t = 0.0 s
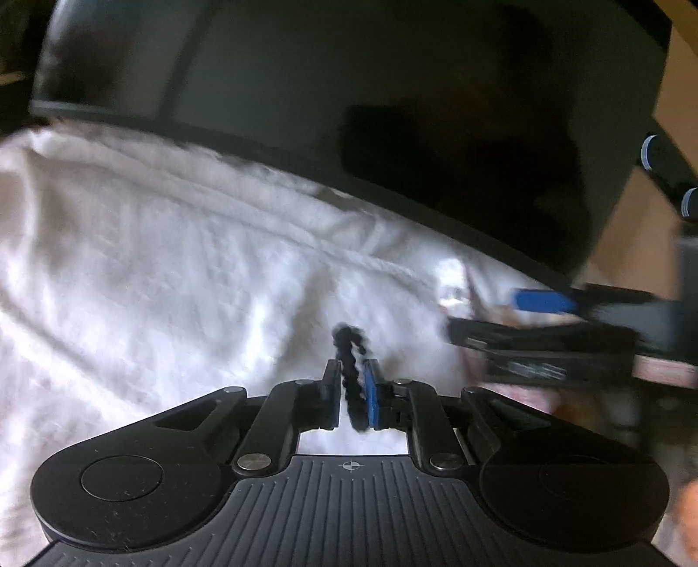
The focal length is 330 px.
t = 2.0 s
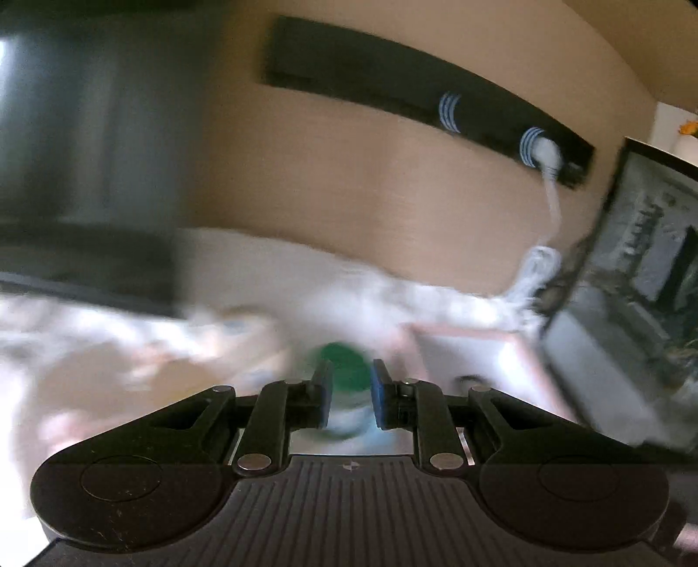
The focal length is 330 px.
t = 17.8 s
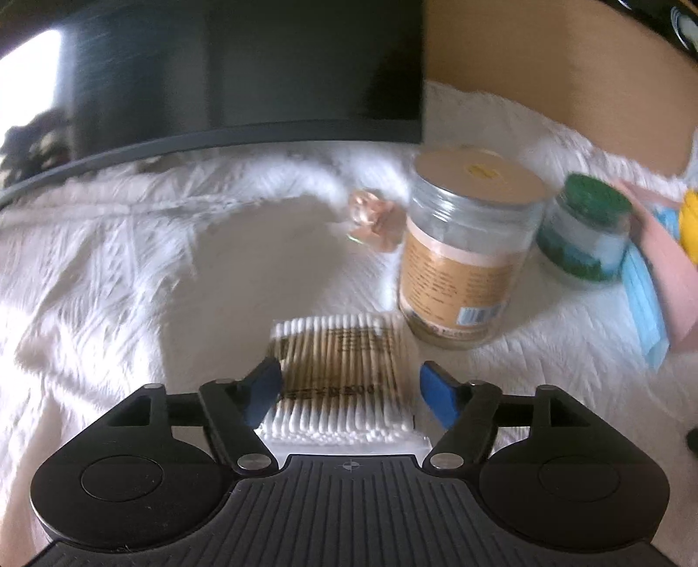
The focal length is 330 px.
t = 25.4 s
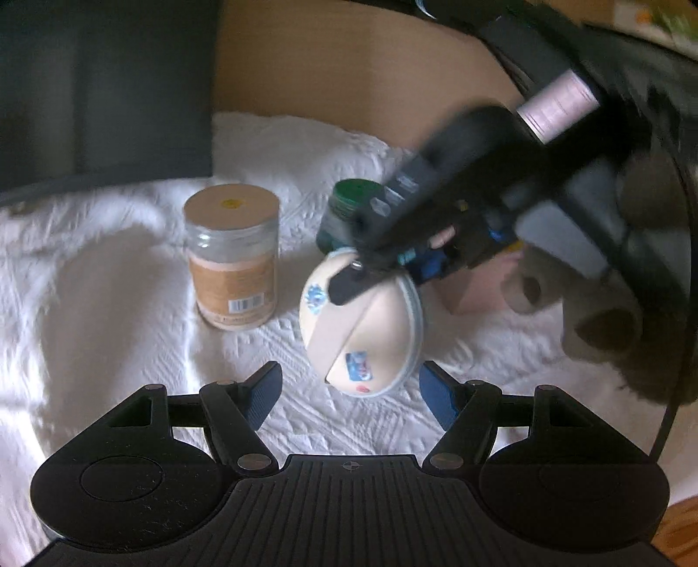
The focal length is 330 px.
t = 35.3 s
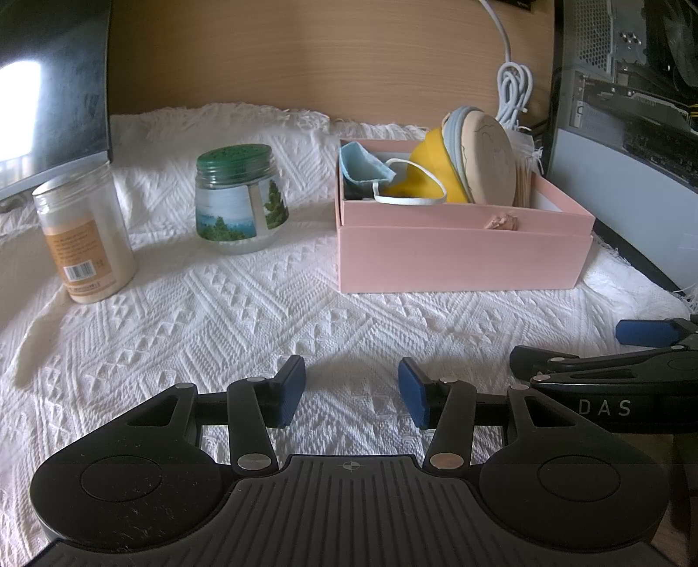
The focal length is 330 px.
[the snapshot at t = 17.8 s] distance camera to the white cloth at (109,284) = 0.19 m
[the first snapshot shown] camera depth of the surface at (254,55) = 0.23 m
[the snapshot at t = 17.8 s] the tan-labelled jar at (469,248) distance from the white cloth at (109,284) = 0.23 m
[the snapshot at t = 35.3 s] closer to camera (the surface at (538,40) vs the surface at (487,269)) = the surface at (487,269)
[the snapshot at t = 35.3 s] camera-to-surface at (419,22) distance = 0.31 m
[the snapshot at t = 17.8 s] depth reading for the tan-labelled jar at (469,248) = 0.15 m
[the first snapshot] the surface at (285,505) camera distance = 0.05 m
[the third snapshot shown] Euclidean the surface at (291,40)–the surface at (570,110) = 0.33 m
